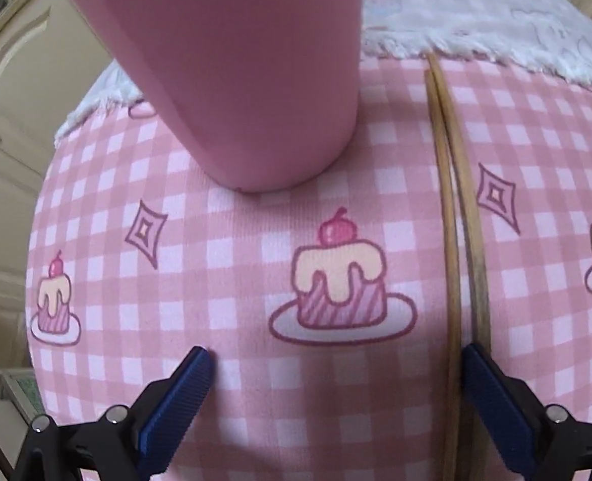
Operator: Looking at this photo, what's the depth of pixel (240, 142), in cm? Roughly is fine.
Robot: 9 centimetres
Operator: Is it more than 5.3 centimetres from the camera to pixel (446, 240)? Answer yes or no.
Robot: Yes
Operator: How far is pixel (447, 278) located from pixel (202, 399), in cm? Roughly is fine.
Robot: 10 centimetres
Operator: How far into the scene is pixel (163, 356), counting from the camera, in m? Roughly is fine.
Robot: 0.12 metres
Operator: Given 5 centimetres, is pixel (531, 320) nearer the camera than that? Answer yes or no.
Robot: No
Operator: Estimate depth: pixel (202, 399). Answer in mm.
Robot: 101 millimetres
